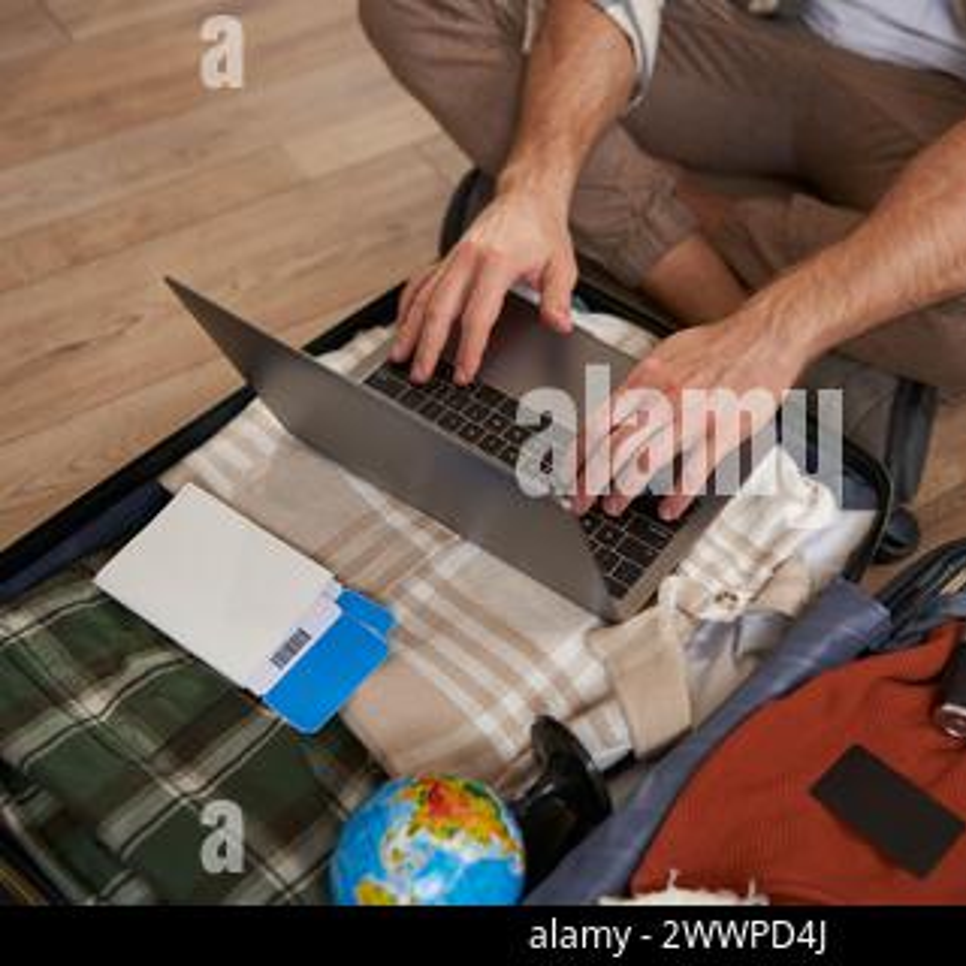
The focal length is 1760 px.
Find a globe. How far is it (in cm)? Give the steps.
Pixel: (430, 849)
Edges: (333, 858), (520, 840)
Span in pixels = √((520 − 333)² + (858 − 840)²) = 188 px
Actual span ≈ 9.7 cm
Distance = focal length × actual span ÷ span in pixels = 1760 × 9.7 ÷ 188 = 90.8 cm
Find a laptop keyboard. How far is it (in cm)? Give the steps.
Pixel: (505, 448)
Edges: (387, 363), (653, 559)
Span in pixels = √((653 − 387)² + (559 − 363)²) = 330 px
Actual span ≈ 20.4 cm
Distance = focal length × actual span ÷ span in pixels = 1760 × 20.4 ÷ 330 = 108.8 cm
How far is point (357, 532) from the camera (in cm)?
108.0
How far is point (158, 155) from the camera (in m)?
1.553
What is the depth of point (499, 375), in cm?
110.9
